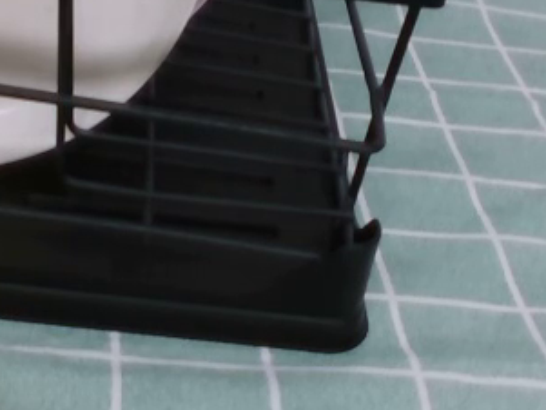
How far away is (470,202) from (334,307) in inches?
3.83

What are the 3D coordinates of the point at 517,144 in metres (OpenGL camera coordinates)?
(0.094, 0.023, -0.438)

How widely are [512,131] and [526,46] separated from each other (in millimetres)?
72

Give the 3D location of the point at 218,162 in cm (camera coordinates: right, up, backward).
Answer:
(-1.8, 1.4, -36.9)

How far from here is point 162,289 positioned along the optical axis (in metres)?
0.317

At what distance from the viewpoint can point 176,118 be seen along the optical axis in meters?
0.305

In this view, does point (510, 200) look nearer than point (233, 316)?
No

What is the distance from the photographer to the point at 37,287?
0.307 meters

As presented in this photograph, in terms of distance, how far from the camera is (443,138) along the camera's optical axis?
430mm

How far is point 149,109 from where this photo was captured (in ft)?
0.991

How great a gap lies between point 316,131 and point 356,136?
1.9cm

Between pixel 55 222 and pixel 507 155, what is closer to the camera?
pixel 55 222

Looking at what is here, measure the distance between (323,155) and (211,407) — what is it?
11.7 centimetres

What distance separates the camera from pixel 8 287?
30.5cm

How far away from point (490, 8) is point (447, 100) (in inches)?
3.59

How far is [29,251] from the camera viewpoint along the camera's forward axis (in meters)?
0.316

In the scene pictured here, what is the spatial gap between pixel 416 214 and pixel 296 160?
0.048 m

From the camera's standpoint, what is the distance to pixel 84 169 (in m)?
0.354

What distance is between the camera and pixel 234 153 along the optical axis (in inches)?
14.41

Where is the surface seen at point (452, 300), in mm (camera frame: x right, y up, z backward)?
(57, -31, -357)
